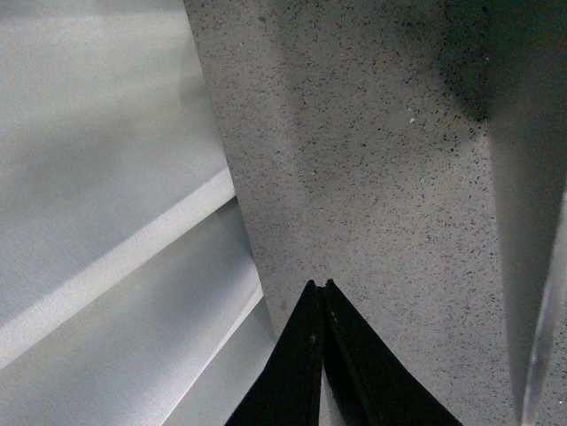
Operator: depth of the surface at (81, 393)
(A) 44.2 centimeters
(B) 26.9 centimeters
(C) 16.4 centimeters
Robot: (B)
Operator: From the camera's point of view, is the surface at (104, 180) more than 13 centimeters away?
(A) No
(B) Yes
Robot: (B)
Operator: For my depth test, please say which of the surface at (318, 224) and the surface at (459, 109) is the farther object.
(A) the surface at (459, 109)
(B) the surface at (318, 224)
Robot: (B)
